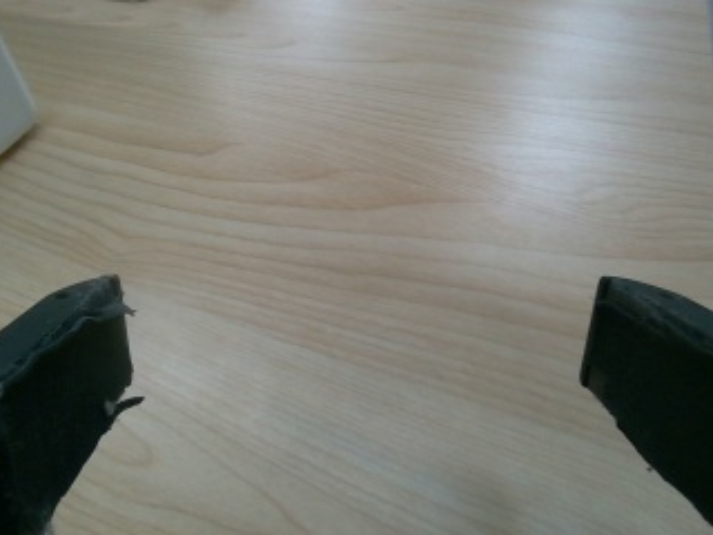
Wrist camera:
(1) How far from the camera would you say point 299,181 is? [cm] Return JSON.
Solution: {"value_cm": 19.7}
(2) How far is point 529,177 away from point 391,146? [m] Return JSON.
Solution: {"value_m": 0.058}
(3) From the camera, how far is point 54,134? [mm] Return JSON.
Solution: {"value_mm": 219}
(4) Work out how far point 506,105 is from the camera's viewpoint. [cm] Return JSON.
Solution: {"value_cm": 23.1}
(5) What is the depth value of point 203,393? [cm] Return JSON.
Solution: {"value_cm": 13.8}
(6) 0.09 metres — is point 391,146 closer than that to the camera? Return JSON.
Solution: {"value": false}
